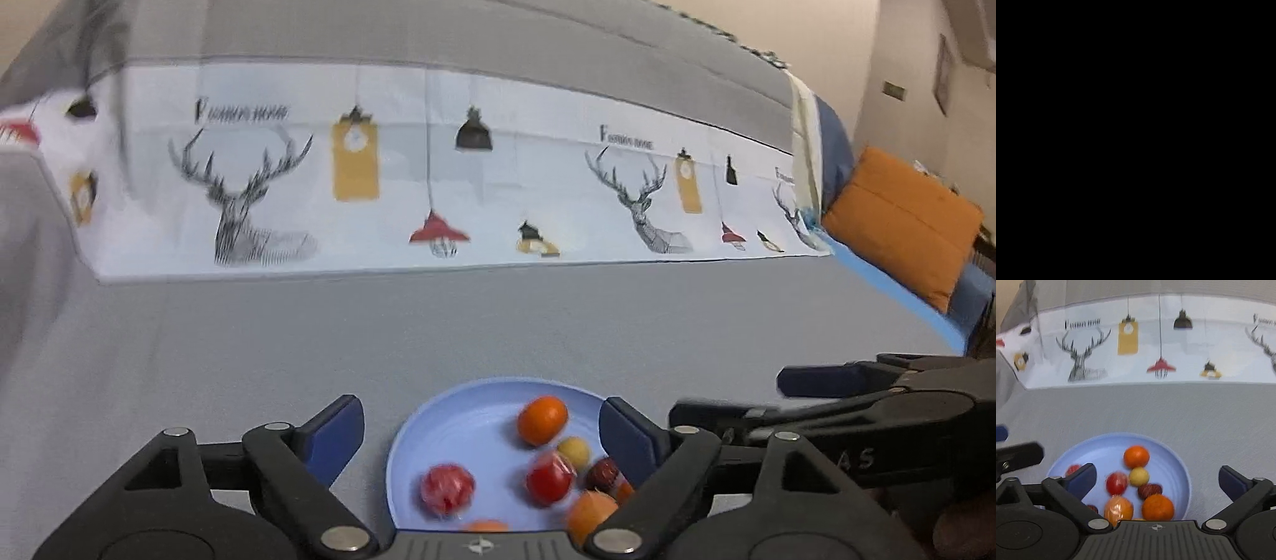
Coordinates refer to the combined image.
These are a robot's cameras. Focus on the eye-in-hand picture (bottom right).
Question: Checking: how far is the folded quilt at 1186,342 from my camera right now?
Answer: About 56.1 cm.

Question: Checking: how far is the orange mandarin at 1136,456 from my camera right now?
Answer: About 27.5 cm.

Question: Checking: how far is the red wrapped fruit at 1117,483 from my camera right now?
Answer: About 24.2 cm.

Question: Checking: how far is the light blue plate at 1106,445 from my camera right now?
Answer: About 31.4 cm.

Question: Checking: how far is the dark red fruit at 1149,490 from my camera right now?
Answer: About 23.9 cm.

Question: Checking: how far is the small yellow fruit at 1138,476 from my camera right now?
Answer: About 25.6 cm.

